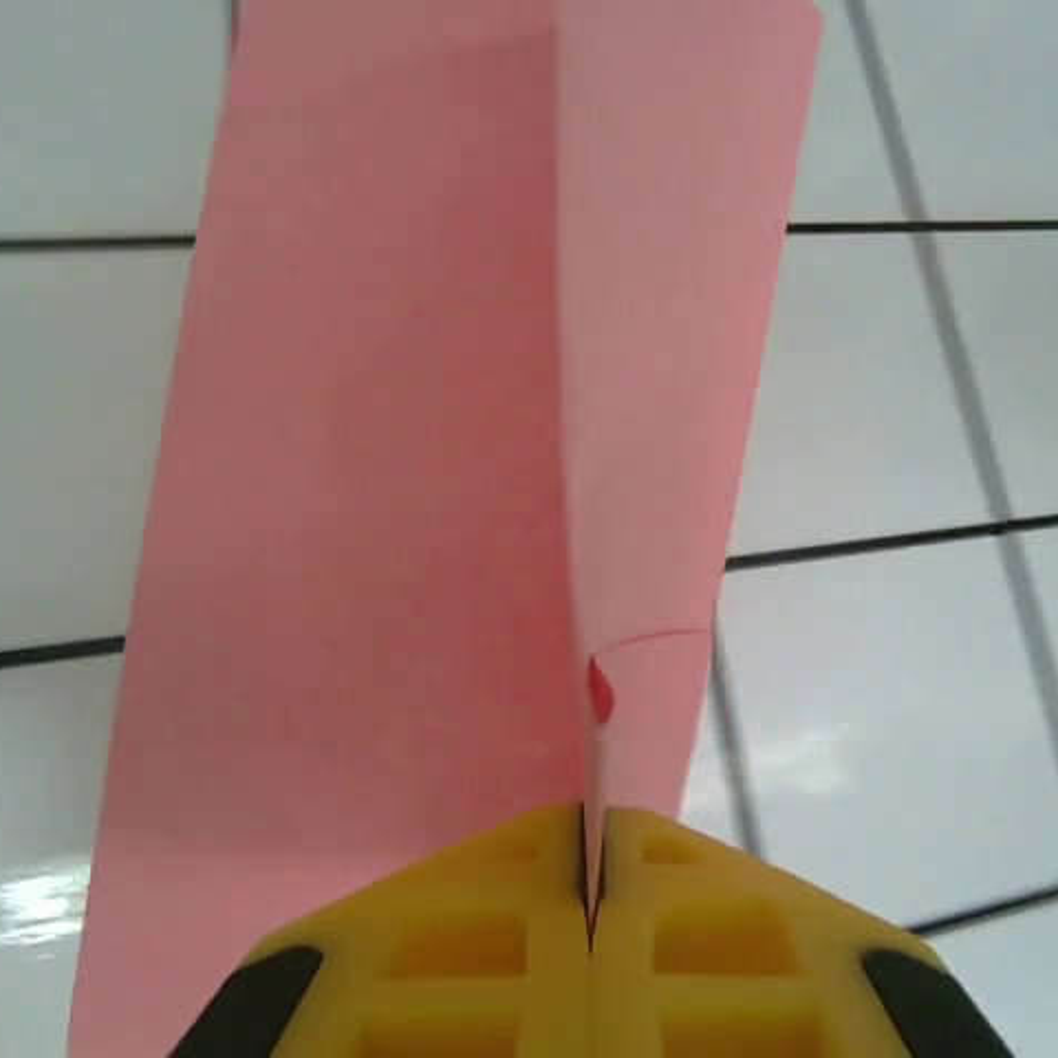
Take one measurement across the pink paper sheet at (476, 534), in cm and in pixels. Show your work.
Actual span: about 14.1 cm
Opposite edges: (157, 480), (717, 576)
Span in pixels = sqrt((717 - 157)^2 + (576 - 480)^2) = 568 px
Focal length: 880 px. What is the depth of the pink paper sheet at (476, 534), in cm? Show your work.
Depth = focal length * actual span / span in pixels = 880 * 14.1 / 568 = 21.8 cm
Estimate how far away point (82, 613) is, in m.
0.193
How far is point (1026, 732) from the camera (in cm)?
24.1
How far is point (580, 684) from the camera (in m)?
0.216
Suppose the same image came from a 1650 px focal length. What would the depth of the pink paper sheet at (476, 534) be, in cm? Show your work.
Depth = focal length * actual span / span in pixels = 1650 * 14.1 / 568 = 41.0 cm
